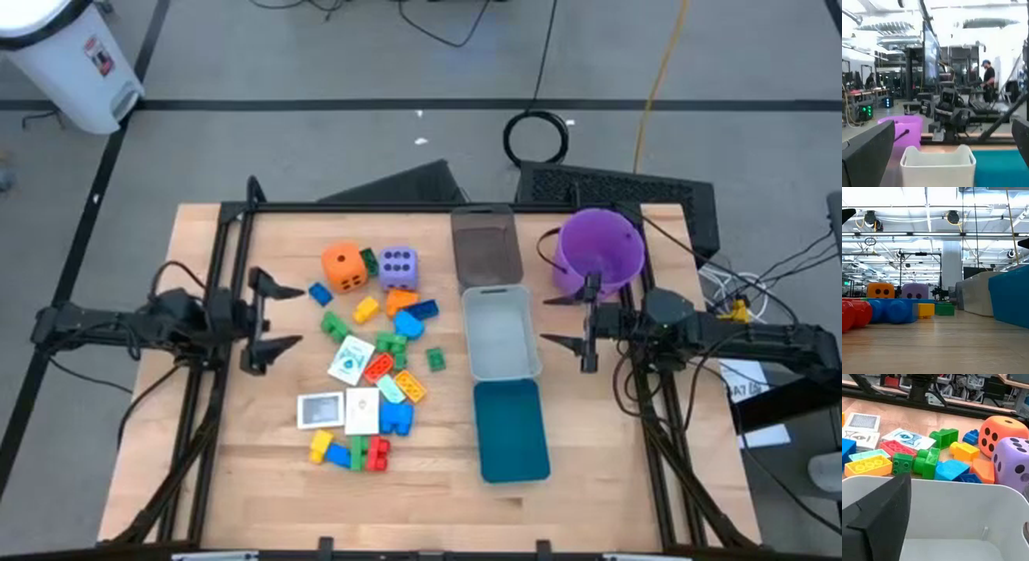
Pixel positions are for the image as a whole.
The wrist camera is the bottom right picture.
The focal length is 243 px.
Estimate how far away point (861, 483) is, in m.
0.242
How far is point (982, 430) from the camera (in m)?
0.536
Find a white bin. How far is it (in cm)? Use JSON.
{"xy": [936, 522], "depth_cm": 28.0}
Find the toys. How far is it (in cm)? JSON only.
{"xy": [899, 458], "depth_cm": 38.0}
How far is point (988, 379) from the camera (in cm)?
239.4
